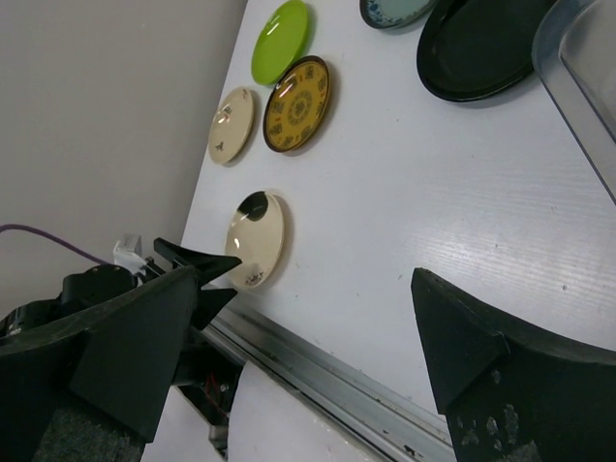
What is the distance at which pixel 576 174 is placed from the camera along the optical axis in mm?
284

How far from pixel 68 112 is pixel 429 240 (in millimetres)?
688

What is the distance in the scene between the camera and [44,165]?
2.259 ft

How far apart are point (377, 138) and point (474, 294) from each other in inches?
8.49

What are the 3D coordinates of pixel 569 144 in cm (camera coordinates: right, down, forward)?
(20.7, -6.8, 29.2)

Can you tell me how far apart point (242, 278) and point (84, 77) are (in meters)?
0.491

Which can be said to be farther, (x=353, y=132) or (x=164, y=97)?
(x=164, y=97)

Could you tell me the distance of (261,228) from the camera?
23.23 inches

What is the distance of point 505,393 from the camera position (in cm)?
7.5

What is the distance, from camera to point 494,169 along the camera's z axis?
1.096ft

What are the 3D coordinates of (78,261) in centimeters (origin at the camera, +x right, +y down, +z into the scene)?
(-44.5, 5.8, 74.3)

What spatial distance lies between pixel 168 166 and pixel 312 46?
1.353 ft

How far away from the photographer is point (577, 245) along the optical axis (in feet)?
0.901

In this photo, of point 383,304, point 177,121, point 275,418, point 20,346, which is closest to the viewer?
point 20,346

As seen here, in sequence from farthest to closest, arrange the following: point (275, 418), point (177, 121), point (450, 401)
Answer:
1. point (177, 121)
2. point (275, 418)
3. point (450, 401)

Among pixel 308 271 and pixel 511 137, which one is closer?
pixel 511 137

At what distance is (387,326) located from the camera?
38.5 cm

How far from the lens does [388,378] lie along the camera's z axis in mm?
372

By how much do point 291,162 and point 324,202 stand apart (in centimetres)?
11.1

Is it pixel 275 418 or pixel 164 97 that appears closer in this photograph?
pixel 275 418

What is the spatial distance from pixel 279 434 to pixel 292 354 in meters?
0.094

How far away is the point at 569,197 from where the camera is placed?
0.934ft

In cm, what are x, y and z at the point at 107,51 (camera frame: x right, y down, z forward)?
(-38.2, -34.2, 72.4)
